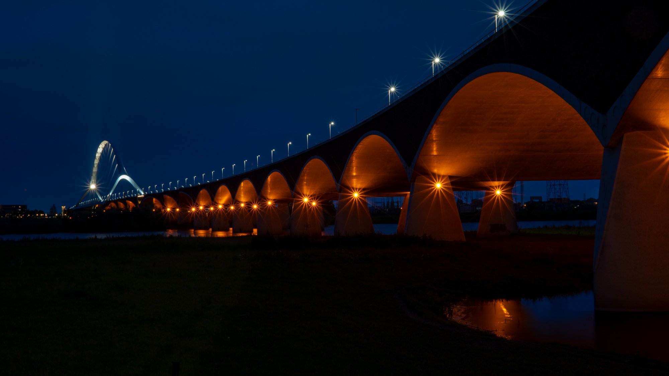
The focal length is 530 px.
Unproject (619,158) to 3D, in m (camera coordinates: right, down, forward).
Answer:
(7.97, -0.81, 14.67)

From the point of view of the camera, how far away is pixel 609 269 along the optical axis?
14617 mm

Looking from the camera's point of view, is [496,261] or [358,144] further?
[358,144]

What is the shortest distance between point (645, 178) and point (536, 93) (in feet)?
35.8

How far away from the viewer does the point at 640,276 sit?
46.8 feet

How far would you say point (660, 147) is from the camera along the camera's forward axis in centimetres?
1456

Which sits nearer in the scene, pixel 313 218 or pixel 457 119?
pixel 457 119

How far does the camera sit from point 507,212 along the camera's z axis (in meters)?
51.4

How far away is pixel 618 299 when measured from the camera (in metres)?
14.5

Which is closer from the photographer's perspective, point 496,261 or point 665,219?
point 665,219

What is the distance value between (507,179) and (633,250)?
35340 mm

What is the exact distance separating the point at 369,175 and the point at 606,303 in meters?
41.7

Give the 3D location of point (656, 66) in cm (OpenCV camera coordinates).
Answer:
(779, -295, 1272)

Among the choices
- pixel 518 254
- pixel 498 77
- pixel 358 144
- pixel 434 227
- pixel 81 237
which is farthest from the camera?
pixel 81 237

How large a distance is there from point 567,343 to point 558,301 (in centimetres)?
625

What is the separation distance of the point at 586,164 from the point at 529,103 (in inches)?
788

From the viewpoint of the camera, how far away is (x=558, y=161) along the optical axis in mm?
40562

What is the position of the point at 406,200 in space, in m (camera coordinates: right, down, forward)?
(9.65, 1.60, 69.94)

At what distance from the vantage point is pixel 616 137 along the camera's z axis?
1494cm

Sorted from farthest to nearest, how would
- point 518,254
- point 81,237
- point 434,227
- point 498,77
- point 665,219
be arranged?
point 81,237 → point 434,227 → point 518,254 → point 498,77 → point 665,219

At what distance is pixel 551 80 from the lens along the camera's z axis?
17.6 m

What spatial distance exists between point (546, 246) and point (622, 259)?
19.6 metres

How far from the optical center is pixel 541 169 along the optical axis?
144ft
